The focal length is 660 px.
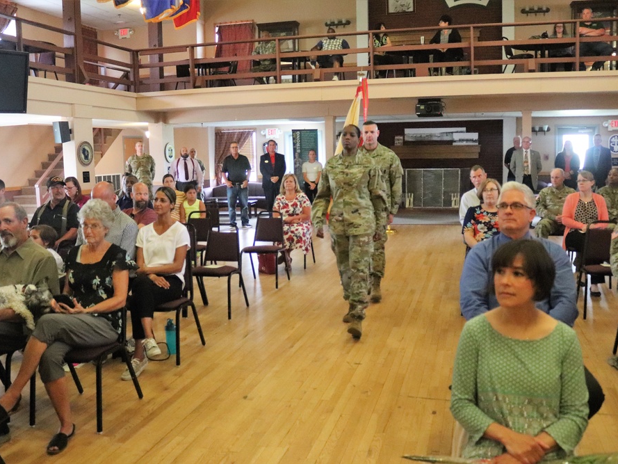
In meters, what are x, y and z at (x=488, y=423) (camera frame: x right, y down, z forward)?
(0.55, 0.59, 2.03)

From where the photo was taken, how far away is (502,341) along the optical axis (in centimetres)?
203

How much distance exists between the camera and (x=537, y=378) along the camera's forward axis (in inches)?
78.7

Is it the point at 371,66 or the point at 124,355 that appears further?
the point at 371,66

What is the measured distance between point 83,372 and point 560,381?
3378 mm

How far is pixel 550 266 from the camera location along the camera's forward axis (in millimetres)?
2012

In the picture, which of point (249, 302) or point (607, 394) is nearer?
point (607, 394)

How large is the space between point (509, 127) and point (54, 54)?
10124mm

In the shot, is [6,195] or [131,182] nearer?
[131,182]

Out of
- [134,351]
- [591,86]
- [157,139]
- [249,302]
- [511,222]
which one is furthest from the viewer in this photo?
[157,139]

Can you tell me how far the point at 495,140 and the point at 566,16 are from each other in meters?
3.15

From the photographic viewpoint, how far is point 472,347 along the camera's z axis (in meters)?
2.07

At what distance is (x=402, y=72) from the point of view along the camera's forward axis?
12938mm

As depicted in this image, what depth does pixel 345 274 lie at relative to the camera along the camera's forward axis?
5.35 m

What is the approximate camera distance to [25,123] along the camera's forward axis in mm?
12540

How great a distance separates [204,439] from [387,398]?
1119 millimetres

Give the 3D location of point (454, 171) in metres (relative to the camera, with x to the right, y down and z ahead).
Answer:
(3.43, -1.42, 15.50)

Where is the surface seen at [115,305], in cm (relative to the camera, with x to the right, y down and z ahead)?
(-107, 41, 366)

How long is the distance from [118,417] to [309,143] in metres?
14.4

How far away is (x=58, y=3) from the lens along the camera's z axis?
1518 cm

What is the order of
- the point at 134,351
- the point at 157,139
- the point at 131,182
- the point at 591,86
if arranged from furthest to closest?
the point at 157,139
the point at 591,86
the point at 131,182
the point at 134,351

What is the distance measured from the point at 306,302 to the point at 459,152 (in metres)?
10.6

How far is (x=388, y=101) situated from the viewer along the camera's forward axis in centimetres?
1300
